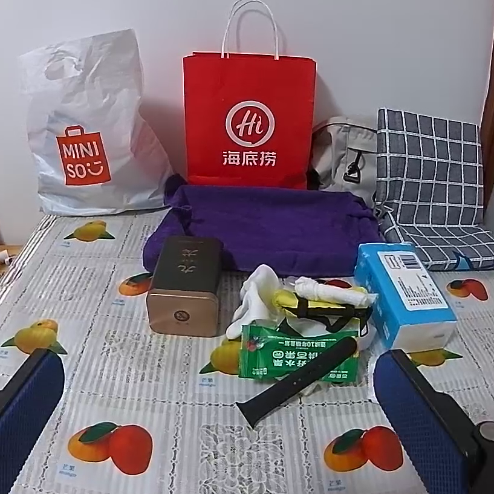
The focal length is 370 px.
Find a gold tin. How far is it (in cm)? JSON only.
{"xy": [184, 292], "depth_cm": 40.7}
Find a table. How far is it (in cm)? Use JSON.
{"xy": [166, 431], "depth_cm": 32.7}
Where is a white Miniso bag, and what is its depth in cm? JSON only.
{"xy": [87, 139], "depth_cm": 54.6}
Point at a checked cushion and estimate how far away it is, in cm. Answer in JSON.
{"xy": [432, 182], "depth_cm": 61.7}
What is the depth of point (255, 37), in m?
0.648
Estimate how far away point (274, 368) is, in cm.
35.9
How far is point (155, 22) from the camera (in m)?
0.627
